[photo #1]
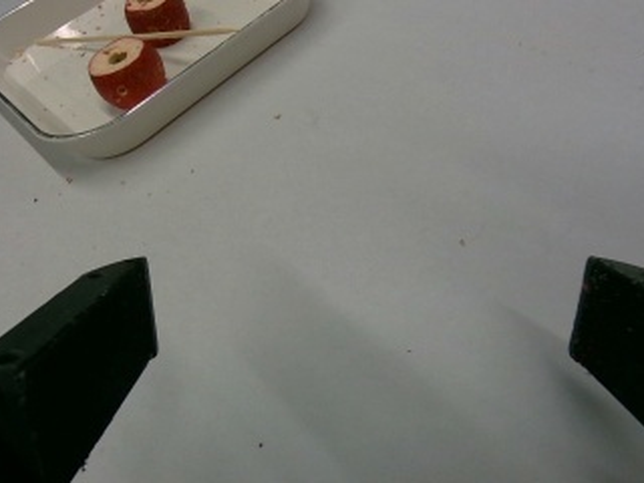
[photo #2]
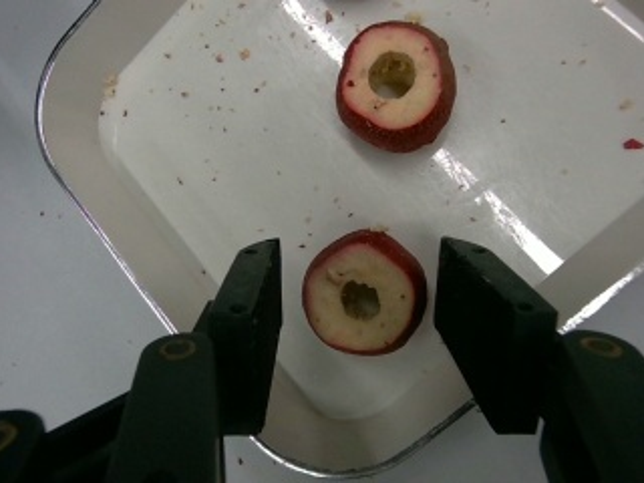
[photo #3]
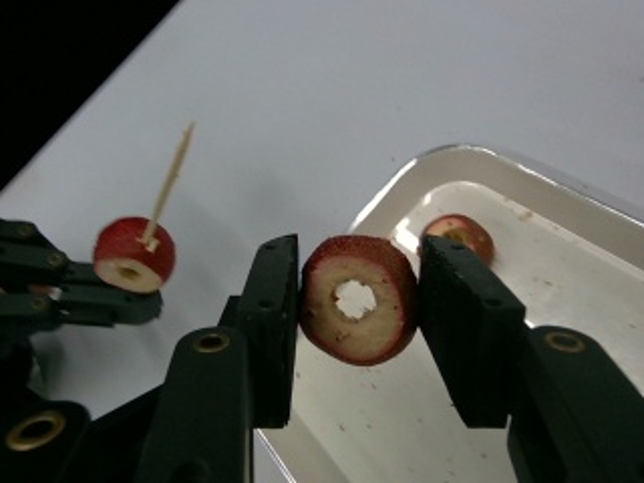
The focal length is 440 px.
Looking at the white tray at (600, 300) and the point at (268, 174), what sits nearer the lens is the white tray at (600, 300).
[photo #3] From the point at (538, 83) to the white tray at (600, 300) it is one hundred eight millimetres.
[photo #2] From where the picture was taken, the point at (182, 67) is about one hundred thirty-eight millimetres away.
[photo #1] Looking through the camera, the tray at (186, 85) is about one hundred seventy-seven millimetres away.
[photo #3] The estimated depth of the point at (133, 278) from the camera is one hundred seventy-seven millimetres.
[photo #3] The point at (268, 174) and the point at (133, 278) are one hundred eleven millimetres apart.
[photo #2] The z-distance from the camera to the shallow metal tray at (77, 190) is one hundred twenty-nine millimetres.
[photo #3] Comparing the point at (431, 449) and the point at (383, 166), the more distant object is the point at (383, 166).
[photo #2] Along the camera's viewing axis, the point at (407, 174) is one hundred twenty millimetres out.
